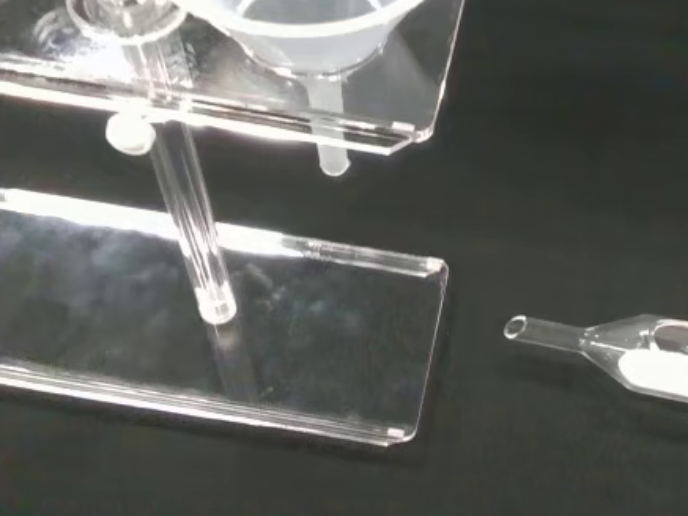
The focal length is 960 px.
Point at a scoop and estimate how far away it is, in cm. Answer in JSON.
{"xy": [676, 361], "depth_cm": 43.5}
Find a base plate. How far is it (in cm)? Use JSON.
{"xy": [74, 305], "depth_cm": 43.8}
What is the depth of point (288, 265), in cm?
45.8
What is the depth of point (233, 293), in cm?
44.5
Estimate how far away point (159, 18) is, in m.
0.282
